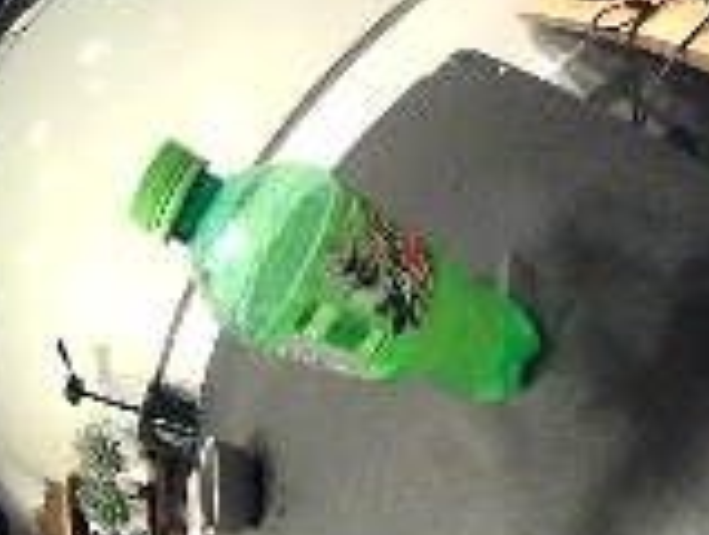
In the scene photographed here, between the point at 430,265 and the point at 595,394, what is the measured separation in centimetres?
12.4

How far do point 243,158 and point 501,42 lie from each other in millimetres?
672

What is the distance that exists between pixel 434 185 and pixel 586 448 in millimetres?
342

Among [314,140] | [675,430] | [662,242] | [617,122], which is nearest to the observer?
[675,430]

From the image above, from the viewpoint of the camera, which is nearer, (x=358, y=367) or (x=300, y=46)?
(x=358, y=367)

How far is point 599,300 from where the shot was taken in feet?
0.56

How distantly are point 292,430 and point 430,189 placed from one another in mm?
355

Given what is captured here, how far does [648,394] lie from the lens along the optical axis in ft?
0.40

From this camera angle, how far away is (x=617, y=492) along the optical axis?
0.11 m

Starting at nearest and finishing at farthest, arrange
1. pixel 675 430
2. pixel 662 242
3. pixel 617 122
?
pixel 675 430 → pixel 662 242 → pixel 617 122

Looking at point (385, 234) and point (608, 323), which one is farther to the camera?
point (608, 323)

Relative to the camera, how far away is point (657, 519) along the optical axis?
0.09 metres

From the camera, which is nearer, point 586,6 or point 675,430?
point 675,430

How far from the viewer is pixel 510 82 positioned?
40.5 cm

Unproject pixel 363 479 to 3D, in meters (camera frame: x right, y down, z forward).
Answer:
(-0.008, 0.189, 0.288)

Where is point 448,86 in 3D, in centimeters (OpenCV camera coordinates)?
(14.3, -33.3, 57.5)

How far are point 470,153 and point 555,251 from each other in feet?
0.69

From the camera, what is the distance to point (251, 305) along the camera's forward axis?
0.11m

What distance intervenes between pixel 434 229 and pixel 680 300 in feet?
0.86

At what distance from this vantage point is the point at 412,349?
137mm

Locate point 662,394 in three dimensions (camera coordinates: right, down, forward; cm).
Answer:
(15.0, 6.8, 11.5)

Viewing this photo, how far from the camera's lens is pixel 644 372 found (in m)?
0.13

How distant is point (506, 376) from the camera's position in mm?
176
